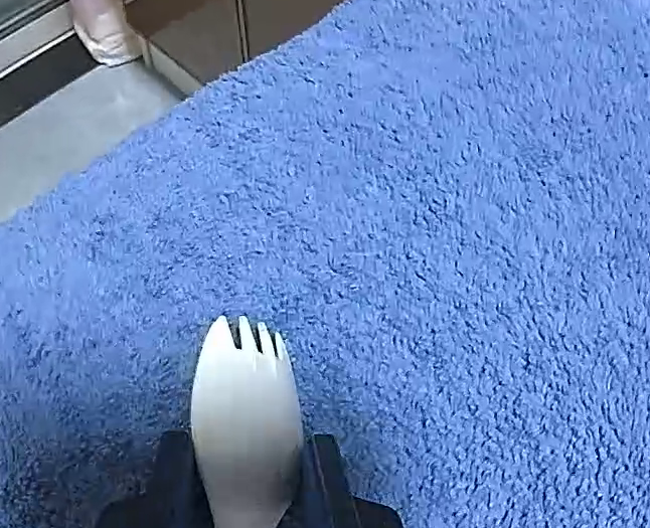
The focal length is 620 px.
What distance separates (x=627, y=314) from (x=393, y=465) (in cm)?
7.2

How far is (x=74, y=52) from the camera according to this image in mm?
849

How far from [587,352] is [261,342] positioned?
0.257ft

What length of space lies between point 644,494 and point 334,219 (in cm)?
10.3

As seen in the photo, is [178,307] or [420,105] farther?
[420,105]

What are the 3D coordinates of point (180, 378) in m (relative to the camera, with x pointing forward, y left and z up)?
(0.136, 0.033, -0.026)

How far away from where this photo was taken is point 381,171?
16.7cm

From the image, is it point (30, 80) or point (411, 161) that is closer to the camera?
point (411, 161)

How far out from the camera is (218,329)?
13.4 cm

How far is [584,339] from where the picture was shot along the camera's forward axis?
0.465 ft

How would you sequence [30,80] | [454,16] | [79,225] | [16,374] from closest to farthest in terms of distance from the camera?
1. [16,374]
2. [79,225]
3. [454,16]
4. [30,80]

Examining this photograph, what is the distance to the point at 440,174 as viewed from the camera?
0.165 m

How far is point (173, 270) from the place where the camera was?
150 millimetres

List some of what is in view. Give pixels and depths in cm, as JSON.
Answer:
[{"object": "towel", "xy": [485, 231], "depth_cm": 15.7}, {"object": "white plastic spork", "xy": [244, 412], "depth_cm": 12.0}]

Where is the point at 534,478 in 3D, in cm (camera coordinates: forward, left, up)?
(12.6, -4.7, -4.6)

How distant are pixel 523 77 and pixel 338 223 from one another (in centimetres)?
8.2

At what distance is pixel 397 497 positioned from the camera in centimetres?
12.4

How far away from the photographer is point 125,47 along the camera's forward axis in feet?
2.660
